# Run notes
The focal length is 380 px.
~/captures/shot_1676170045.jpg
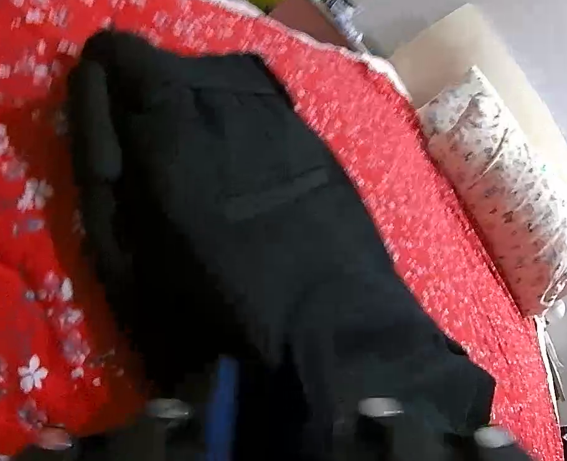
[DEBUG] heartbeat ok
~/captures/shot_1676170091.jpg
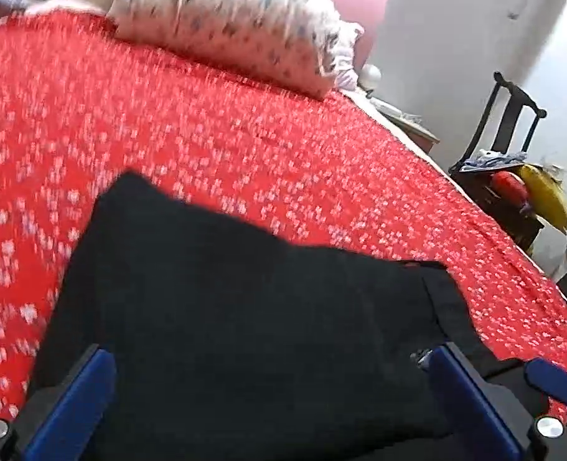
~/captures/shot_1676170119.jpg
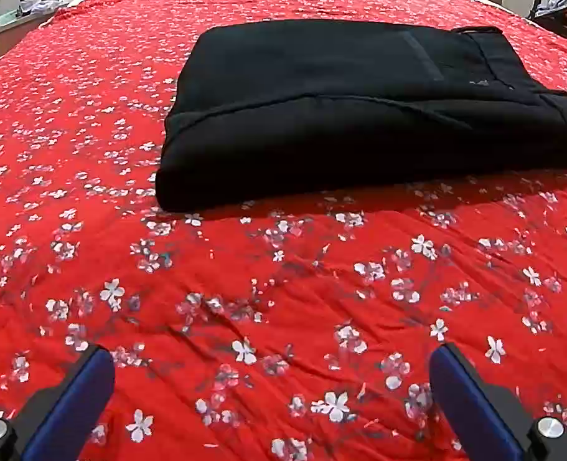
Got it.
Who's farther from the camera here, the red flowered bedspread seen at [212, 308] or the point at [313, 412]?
red flowered bedspread seen at [212, 308]
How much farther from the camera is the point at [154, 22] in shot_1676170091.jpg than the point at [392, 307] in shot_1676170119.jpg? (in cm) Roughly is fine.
76
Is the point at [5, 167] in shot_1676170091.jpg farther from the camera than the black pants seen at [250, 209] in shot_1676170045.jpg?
Yes
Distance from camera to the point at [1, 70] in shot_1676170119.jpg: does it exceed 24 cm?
Yes
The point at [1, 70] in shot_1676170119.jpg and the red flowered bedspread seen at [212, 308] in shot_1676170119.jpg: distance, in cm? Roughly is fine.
65
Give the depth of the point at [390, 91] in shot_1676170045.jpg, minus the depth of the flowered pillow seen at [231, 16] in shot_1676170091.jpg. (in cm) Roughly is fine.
23
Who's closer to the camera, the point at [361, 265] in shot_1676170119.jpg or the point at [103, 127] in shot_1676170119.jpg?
point at [361, 265] in shot_1676170119.jpg
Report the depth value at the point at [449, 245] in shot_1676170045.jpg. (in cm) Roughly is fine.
67
